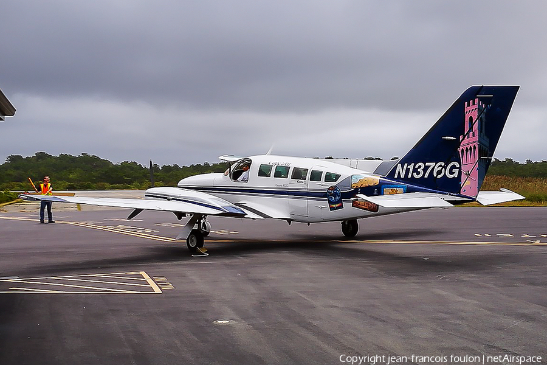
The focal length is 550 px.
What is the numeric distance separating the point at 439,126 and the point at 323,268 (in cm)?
617

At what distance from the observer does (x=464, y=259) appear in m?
14.9

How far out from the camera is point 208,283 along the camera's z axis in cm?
1170

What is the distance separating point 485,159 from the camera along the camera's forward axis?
53.6 ft

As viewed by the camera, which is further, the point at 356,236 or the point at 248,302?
the point at 356,236

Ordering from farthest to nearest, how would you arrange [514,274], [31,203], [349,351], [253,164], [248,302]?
[31,203], [253,164], [514,274], [248,302], [349,351]

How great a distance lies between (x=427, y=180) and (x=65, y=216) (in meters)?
23.0

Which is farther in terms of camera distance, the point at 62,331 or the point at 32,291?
the point at 32,291

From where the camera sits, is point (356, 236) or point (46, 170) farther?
point (46, 170)

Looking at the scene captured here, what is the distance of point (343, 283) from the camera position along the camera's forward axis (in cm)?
1156

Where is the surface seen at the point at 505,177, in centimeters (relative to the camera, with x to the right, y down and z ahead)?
(2467, -49, 5891)

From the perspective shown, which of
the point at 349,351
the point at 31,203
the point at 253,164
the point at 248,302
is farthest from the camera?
the point at 31,203

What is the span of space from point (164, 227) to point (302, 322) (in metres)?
17.5

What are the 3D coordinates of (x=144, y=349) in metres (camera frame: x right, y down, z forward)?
(-1.65, 2.13, 7.07)

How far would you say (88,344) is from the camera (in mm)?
7285

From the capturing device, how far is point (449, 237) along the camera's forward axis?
20.4 meters

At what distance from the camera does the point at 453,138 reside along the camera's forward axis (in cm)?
1644

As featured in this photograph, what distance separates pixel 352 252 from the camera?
1655cm

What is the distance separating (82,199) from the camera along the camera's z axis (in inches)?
600

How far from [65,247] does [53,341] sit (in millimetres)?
11111

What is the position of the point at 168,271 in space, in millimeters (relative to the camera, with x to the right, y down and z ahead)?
(-2524, 2144, 13328)

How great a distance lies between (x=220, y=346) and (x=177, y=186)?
14.4m

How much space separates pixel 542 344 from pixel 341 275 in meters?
5.74
